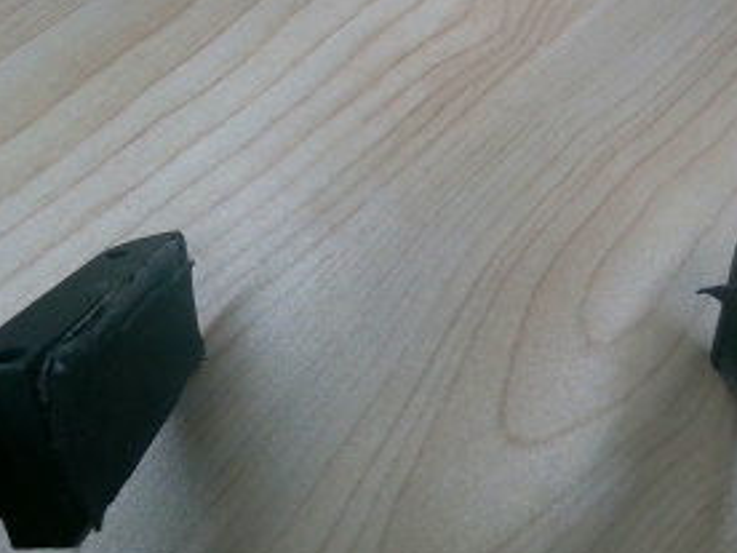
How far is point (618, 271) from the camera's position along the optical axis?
3.99 inches

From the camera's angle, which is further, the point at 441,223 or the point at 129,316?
the point at 441,223

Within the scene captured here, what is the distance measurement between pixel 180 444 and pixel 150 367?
2.2cm

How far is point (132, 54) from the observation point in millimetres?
127

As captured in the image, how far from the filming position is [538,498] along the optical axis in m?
0.088

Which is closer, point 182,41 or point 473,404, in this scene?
point 473,404

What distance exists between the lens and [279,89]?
0.121 m

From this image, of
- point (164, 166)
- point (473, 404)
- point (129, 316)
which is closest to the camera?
point (129, 316)

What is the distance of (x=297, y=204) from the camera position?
11.0 cm

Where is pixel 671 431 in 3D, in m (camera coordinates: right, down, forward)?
(0.049, 0.025, 0.090)

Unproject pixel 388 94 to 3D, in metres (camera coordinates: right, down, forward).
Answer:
(0.004, -0.038, 0.119)

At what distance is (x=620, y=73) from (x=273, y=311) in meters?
0.087

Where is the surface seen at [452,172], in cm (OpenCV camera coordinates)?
(1.7, -2.0, 11.1)

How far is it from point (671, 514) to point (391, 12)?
0.113 metres

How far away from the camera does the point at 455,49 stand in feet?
0.404

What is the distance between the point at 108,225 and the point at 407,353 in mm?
61

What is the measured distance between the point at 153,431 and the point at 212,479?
0.017m

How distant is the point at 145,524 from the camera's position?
0.090 m

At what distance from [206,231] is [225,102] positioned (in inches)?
1.17

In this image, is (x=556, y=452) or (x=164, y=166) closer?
(x=556, y=452)

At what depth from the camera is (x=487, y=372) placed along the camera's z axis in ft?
0.315

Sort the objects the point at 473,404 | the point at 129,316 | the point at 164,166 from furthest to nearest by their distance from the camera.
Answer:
the point at 164,166 → the point at 473,404 → the point at 129,316

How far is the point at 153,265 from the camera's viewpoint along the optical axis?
3.18 inches
